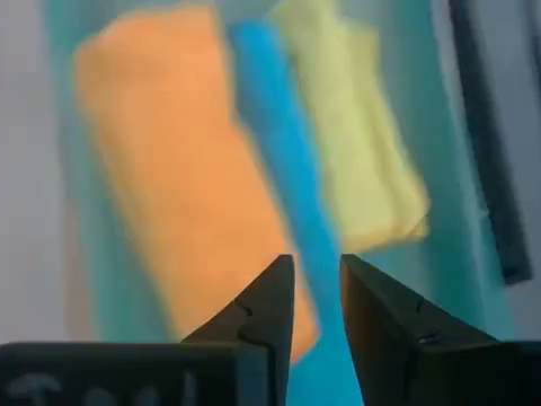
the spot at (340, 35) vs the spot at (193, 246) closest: the spot at (193, 246)
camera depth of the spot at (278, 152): 18.9 cm
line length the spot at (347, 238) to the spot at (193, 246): 8.4 cm
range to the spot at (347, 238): 20.0 cm
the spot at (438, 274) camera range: 24.6 cm
